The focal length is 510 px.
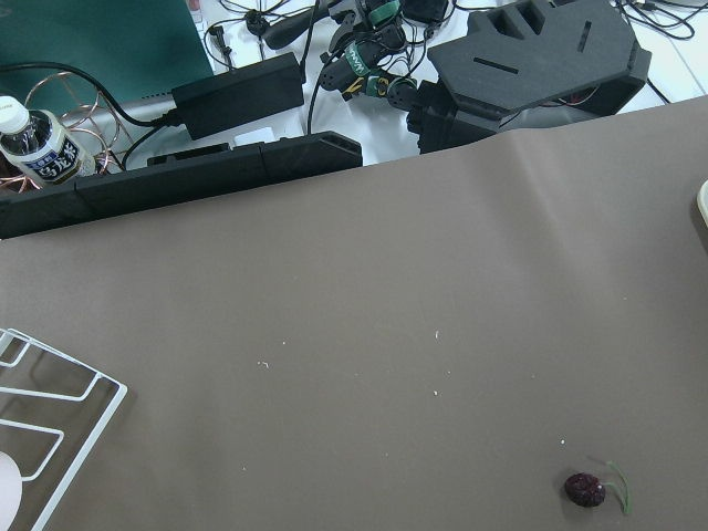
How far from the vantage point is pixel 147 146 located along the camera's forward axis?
0.691 metres

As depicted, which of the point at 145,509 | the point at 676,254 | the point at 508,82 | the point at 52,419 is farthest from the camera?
the point at 508,82

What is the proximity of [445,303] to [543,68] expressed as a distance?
12.13 inches

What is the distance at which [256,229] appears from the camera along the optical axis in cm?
53.8

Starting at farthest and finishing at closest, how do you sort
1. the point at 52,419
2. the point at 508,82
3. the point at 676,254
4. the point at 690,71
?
the point at 690,71
the point at 508,82
the point at 676,254
the point at 52,419

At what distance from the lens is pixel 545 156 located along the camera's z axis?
0.568m

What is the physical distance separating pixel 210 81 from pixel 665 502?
0.663 m

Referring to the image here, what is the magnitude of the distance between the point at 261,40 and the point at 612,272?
59.0 centimetres

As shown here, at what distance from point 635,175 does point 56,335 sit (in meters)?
0.620

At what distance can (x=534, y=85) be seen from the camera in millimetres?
583

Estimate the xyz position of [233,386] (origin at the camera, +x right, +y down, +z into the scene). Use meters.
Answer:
(-0.111, 0.109, 0.475)

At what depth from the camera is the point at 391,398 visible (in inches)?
18.52

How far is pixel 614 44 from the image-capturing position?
0.607 m

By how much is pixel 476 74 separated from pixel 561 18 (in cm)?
14.3

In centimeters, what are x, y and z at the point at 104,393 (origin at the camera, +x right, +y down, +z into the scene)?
(-23.0, 11.5, 47.2)

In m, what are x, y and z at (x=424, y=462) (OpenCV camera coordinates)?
(0.061, 0.170, 0.449)

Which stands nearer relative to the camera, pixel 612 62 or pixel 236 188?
pixel 236 188

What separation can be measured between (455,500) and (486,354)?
13.2 centimetres

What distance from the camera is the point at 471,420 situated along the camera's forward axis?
0.462m

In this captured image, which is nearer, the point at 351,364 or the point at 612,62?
the point at 351,364

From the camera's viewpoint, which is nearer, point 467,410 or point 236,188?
point 467,410

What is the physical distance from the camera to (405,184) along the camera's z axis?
0.558 m

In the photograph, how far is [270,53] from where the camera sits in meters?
0.767
